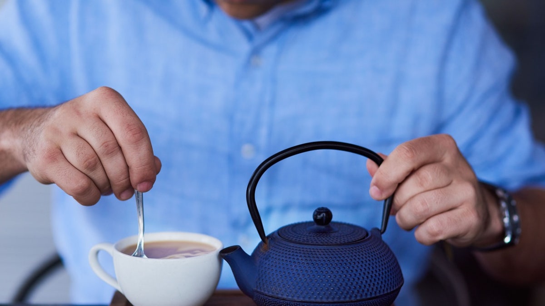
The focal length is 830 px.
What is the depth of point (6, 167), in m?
0.944
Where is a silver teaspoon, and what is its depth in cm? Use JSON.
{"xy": [140, 225], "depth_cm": 75.2}
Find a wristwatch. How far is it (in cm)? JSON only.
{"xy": [506, 218], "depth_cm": 93.9}
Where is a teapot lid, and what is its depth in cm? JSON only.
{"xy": [322, 230], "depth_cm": 71.6}
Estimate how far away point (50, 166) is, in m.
0.762
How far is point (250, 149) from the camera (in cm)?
110.8
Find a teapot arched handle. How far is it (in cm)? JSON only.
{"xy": [303, 149], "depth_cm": 69.8}
